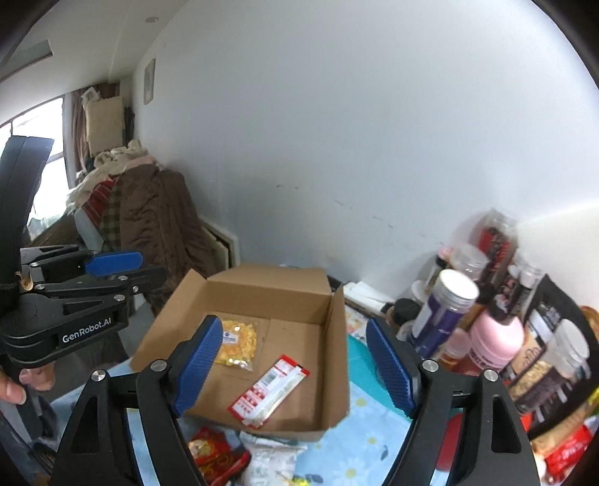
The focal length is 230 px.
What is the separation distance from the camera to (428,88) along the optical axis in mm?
268

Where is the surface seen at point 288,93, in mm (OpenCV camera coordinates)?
(-16, -402, 470)

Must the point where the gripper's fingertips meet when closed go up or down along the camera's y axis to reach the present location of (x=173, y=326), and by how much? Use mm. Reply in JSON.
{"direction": "down", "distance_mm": 66}

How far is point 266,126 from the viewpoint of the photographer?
1.840 feet

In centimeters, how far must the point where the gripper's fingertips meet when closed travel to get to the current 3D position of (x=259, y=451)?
20.9

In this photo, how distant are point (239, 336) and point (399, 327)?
0.864 feet

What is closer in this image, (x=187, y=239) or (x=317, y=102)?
(x=317, y=102)

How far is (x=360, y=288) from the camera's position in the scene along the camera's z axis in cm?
50.4

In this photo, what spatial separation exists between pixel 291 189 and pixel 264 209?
0.458ft

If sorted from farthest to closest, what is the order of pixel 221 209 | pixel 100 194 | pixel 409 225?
pixel 221 209 > pixel 100 194 > pixel 409 225

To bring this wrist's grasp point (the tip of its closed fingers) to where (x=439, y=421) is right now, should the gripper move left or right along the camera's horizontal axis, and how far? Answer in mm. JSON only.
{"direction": "right", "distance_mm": 42}

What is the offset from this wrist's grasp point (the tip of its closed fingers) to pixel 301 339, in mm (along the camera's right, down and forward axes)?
(11, 113, 261)

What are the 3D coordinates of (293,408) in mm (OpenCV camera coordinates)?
(-3, 223, 283)

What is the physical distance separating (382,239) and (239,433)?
43.8cm

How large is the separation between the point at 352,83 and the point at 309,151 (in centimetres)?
19.4

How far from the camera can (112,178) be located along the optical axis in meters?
0.578

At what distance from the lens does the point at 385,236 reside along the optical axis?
0.452 m

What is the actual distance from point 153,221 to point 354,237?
0.622 meters

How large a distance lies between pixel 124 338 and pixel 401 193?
2.953ft

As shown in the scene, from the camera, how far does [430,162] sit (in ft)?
1.082

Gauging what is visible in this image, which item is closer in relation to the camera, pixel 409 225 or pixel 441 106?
pixel 441 106

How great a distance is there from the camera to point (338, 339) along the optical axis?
28.7 cm

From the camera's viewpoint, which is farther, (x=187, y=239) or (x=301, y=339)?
(x=187, y=239)

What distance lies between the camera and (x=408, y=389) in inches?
2.56

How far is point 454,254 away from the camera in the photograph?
10.81 inches

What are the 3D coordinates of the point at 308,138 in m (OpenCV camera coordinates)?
(0.031, -0.272, 0.490)

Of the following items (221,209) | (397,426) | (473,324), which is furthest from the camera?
(221,209)
